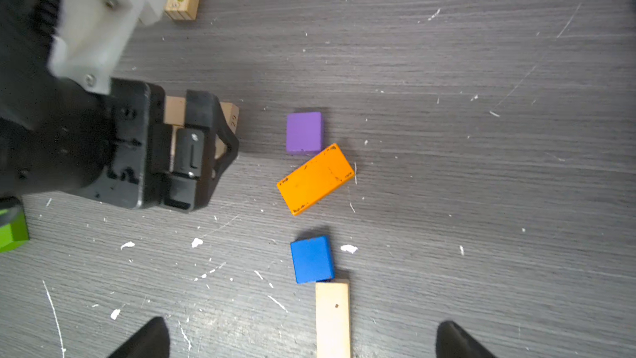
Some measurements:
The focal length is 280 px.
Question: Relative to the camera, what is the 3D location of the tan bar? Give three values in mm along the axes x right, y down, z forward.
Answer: (24, 115, 206)

